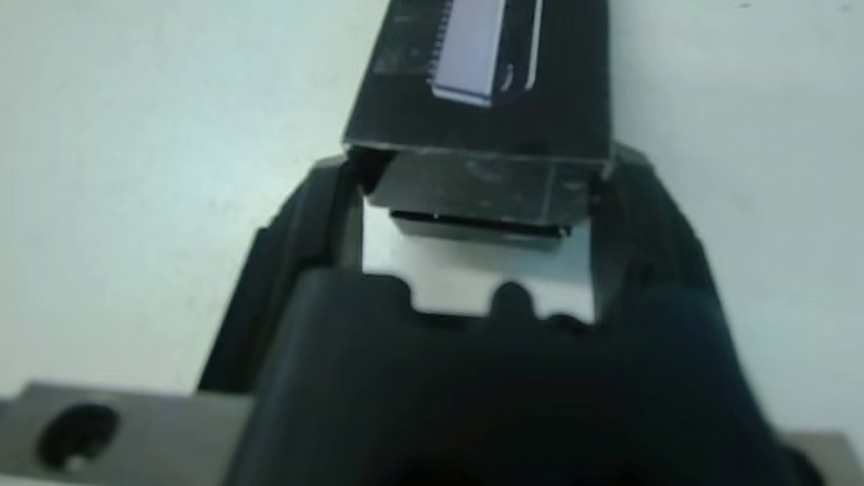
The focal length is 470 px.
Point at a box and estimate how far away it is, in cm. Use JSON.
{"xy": [478, 133], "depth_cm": 9.6}
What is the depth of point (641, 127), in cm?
15.9
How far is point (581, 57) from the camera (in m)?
0.105
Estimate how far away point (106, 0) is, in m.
0.185
